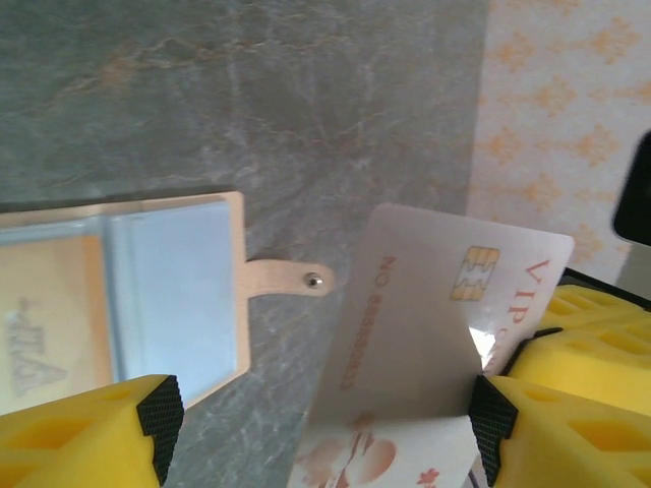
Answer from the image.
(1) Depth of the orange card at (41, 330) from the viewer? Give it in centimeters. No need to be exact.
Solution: about 14 centimeters
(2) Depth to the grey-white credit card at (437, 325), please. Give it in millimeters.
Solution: about 87 millimeters
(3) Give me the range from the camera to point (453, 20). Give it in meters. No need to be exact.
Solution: about 0.46 meters
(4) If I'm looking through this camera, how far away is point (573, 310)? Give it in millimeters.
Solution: about 113 millimeters
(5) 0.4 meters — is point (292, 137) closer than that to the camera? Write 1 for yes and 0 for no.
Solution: 1
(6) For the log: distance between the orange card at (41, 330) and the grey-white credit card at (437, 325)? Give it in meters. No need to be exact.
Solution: about 0.13 meters
